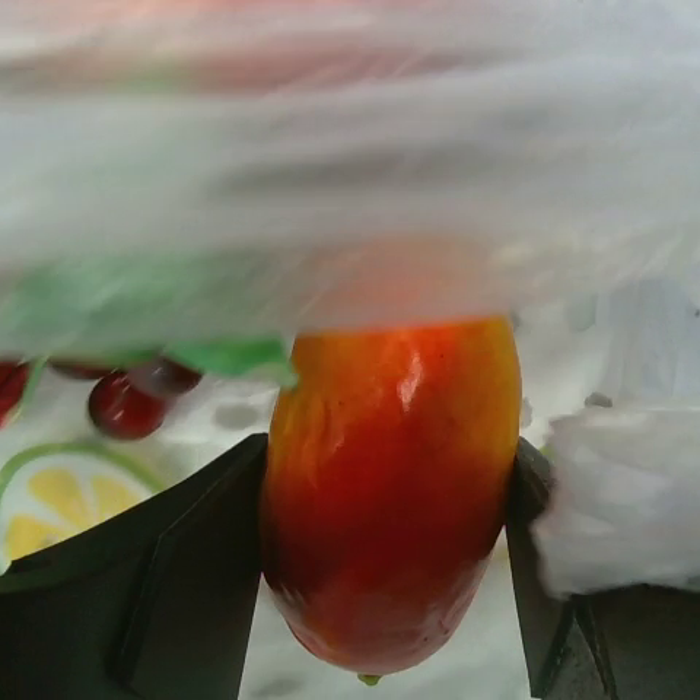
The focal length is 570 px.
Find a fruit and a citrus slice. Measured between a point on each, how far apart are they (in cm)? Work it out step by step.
Fruit: pixel (394, 436), depth ~ 10.1 cm
Citrus slice: pixel (60, 489), depth ~ 16.5 cm
Offset in the image plane ~ 10.3 cm
Depth offset = 16.5 - 10.1 = 6.4 cm
Distance = sqrt(offset in the image plane**2 + depth offset**2) = sqrt(10.3**2 + 6.4**2) = 12.1 cm
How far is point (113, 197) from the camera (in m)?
0.16
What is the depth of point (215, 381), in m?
0.17
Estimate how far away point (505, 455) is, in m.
0.11
